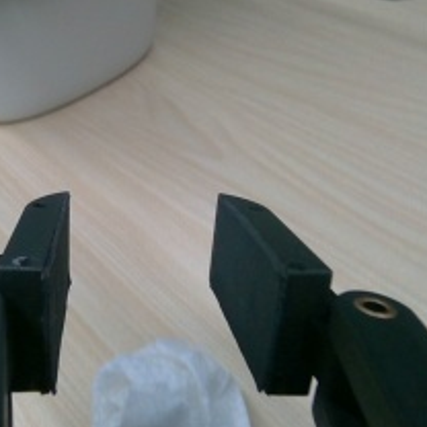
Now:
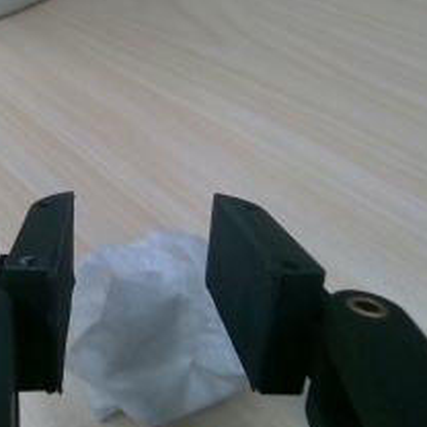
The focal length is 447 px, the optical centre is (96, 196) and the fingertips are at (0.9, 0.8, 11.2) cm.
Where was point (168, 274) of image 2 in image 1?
[173, 384]
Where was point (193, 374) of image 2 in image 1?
out of view
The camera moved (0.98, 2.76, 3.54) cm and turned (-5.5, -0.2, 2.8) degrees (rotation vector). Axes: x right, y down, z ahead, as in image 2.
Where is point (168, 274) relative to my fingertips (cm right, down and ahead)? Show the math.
In image 1: (173, 384)
Lens distortion: small
Without the rotation = (173, 384) rotated by (5.5, 0.2, -2.8) degrees = (180, 332)
Parallax in y = 332 - 274 = 58 px
Pixels from centre = 332 - 196 = 136 px
Depth = (focal length × move down - pixels from centre × move ahead) / parallax = (447 × 2.76 - 136 × 3.54) / 58 = (1233.72 - 481.44) / 58 = 752.28 / 58 = 13.0 cm
Right of the camera = (x - centre x) × depth / focal length = (168 - 96) × 13.0 / 447 = 2.1 cm
Down from the camera = (y - centre y) × depth / focal length = (274 - 196) × 13.0 / 447 = 2.3 cm
Offset = (right, down, depth) - fingertips = (2.1, 2.3, 13.0) - (0.9, 0.8, 11.2) = (1.2, 1.5, 1.8) cm
Would closing now pinch that exact spot? no
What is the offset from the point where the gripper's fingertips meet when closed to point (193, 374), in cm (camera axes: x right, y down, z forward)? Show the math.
In image 1: out of view, so can't triangulate
Depth ≈ 13.2 cm
Right of the camera = (x - centre x) × depth / focal length = (193 - 96) × 13.2 / 447 = 2.9 cm
Down from the camera = (y - centre y) × depth / focal length = (374 - 196) × 13.2 / 447 = 5.3 cm
Offset = (right, down, depth) - fingertips = (2.9, 5.3, 13.2) - (0.9, 0.8, 11.2) = (2.0, 4.5, 2.0) cm
Would closing now pinch that exact spot? no
